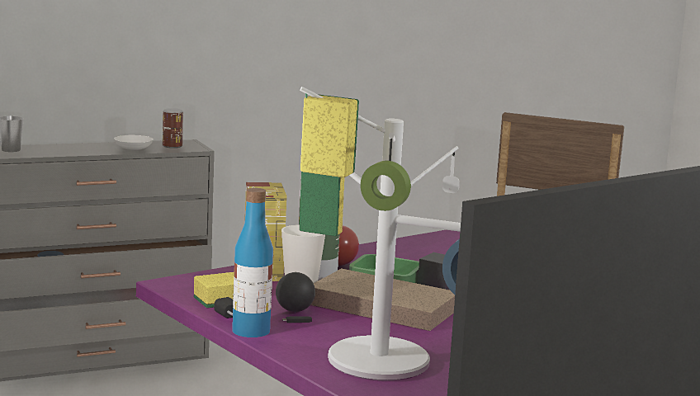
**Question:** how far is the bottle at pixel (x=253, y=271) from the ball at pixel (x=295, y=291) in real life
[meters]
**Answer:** 0.14 m

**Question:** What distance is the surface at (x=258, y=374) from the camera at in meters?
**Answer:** 3.84 m

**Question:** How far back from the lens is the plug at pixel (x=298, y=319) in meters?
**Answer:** 1.89 m

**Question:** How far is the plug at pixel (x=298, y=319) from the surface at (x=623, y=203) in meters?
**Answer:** 0.61 m

